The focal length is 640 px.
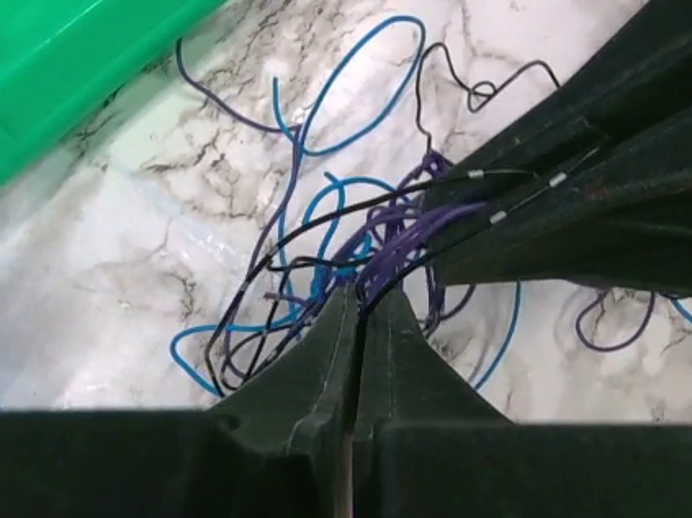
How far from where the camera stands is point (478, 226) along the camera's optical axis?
0.419 feet

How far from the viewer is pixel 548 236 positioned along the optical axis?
0.381 feet

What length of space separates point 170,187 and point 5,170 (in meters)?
0.06

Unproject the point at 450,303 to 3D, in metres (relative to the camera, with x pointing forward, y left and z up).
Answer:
(0.258, -0.042, -0.018)

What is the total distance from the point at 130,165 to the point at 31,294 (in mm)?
57

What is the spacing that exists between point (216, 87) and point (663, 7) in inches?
7.36

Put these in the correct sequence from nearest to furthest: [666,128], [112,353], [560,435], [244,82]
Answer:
1. [560,435]
2. [666,128]
3. [112,353]
4. [244,82]

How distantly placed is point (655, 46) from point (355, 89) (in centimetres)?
17.2

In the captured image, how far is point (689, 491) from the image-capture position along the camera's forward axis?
0.03 metres

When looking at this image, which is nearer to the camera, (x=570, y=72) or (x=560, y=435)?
(x=560, y=435)

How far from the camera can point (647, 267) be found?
121 mm

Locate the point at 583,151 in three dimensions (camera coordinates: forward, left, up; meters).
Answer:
(0.120, -0.046, 0.021)

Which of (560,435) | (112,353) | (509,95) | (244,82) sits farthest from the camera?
(509,95)

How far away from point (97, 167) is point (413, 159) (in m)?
0.12

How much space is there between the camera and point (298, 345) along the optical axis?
108mm

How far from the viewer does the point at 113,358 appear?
0.23 m

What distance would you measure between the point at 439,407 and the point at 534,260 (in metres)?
0.05

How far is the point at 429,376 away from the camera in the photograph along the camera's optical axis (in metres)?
0.09

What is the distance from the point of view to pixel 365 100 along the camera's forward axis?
0.882 feet

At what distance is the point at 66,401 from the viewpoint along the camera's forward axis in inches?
9.01

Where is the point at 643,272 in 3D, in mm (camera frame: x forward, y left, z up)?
(122, -59, -3)

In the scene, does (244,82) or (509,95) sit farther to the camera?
(509,95)

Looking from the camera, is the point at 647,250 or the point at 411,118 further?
the point at 411,118
